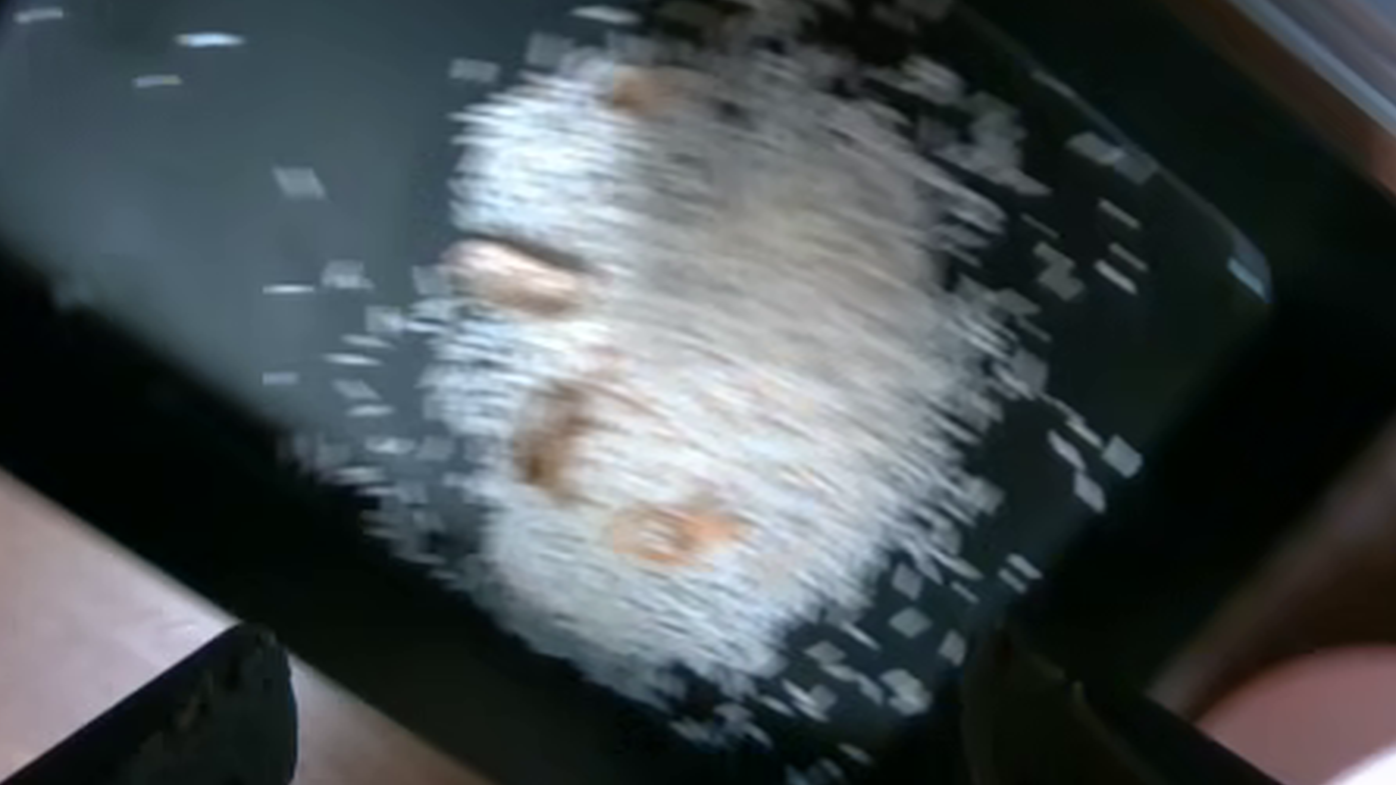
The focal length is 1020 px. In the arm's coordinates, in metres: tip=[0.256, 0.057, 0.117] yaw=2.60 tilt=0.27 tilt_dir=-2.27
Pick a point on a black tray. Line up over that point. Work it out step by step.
Black tray: pixel (101, 395)
Where the gripper would land: (593, 365)
Error right in the image ≈ -0.104 m
Error up in the image ≈ -0.008 m
Image right, in the arm's axes = (cos(yaw), sin(yaw)) = (cos(2.60), sin(2.60)) = (-0.857, 0.516)
Image up, in the arm's axes = (-sin(yaw), cos(yaw)) = (-0.516, -0.857)
Move = error right × image right + error up × image up = -0.104 × (-0.857, 0.516) + (-0.008) × (-0.516, -0.857) = (0.093, -0.047) m
Goal = tip + move = (0.256, 0.057) + (0.093, -0.047) = (0.349, 0.010) m
Length of the move = √(0.093² + (-0.047)²) = 0.104 m
Already lined up (within 0.02 m)? 0.104 ≥ 0.02, so no
